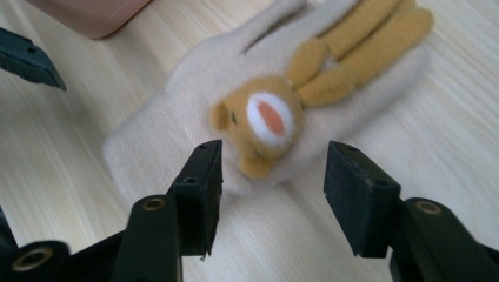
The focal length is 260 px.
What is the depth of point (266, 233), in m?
0.156
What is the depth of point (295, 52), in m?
0.135
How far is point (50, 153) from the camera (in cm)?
19.8
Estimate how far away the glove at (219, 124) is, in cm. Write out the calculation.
Real size ≈ 16.2 cm
Edge pixels: (116, 183), (362, 44)
Size in the image = √((362 − 116)² + (183 − 44)²) = 283 px
Depth = focal length × real size ÷ size in the image = 260 × 16.2 ÷ 283 = 14.9 cm
